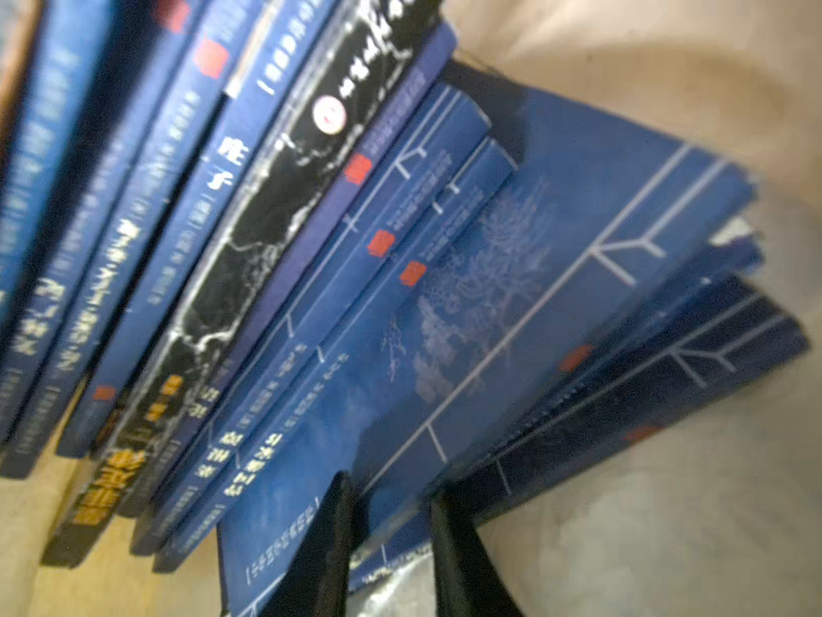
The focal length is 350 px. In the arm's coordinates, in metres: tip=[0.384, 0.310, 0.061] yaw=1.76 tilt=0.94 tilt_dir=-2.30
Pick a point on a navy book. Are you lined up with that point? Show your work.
Navy book: at (187, 110)
Going straight down, the gripper lands at: (395, 497)
Gap right in the picture ≈ -0.012 m
Gap up in the picture ≈ 0.083 m
Picture right, in the arm's axes = (cos(yaw), sin(yaw)) = (cos(1.76), sin(1.76)) = (-0.188, 0.982)
Picture up, in the arm's axes = (-sin(yaw), cos(yaw)) = (-0.982, -0.188)
Move = gap right × picture right + gap up × picture up = -0.012 × (-0.188, 0.982) + 0.083 × (-0.982, -0.188) = (-0.079, -0.027) m
New position = tip + move = (0.384, 0.310) + (-0.079, -0.027) = (0.305, 0.283) m
Distance to move = √((-0.079)² + (-0.027)²) = 0.083 m
Lined up (within 0.02 m)? 0.083 ≥ 0.02, so no
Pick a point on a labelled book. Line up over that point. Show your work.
Labelled book: at (290, 176)
Going straight down, the gripper lands at: (395, 497)
Gap right in the picture ≈ -0.002 m
Gap up in the picture ≈ 0.074 m
Picture right, in the arm's axes = (cos(yaw), sin(yaw)) = (cos(1.76), sin(1.76)) = (-0.188, 0.982)
Picture up, in the arm's axes = (-sin(yaw), cos(yaw)) = (-0.982, -0.188)
Move = gap right × picture right + gap up × picture up = -0.002 × (-0.188, 0.982) + 0.074 × (-0.982, -0.188) = (-0.072, -0.016) m
New position = tip + move = (0.384, 0.310) + (-0.072, -0.016) = (0.312, 0.294) m
Distance to move = √((-0.072)² + (-0.016)²) = 0.074 m
Lined up to begin with (within 0.02 m)? 0.074 ≥ 0.02, so no
